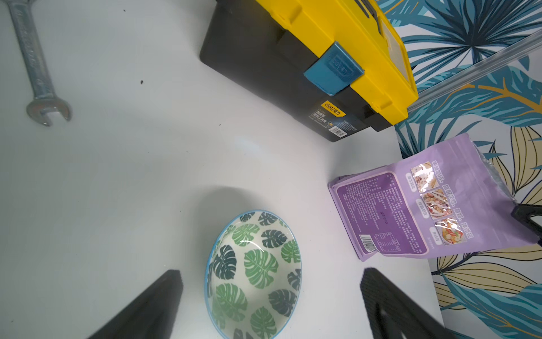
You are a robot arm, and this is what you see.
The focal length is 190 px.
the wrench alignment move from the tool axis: 21.2 cm to the left, then 5.9 cm up
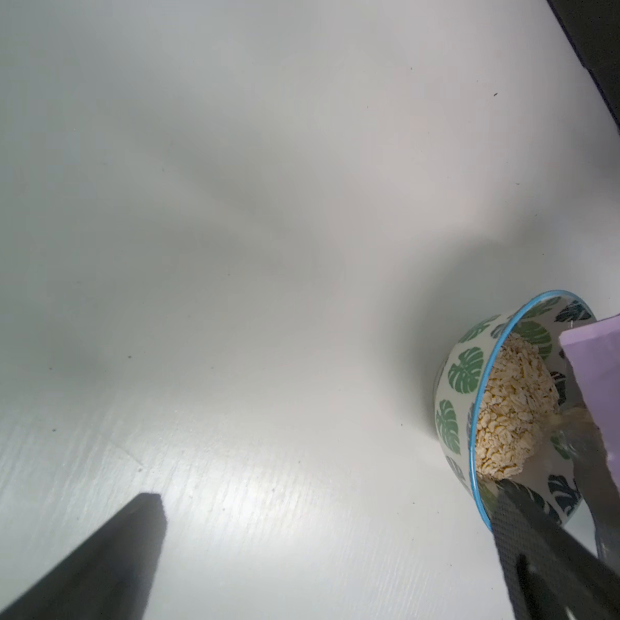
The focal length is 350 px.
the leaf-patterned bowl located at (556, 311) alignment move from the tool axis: 11.9 cm to the right, then 0.6 cm up
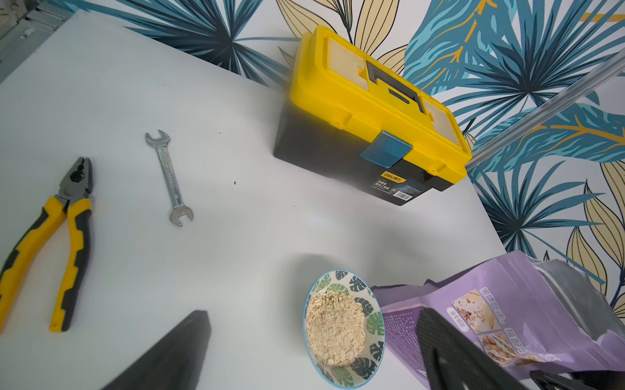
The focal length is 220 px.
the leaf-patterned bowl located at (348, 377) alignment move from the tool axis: 4.3 cm to the right, then 21.2 cm down
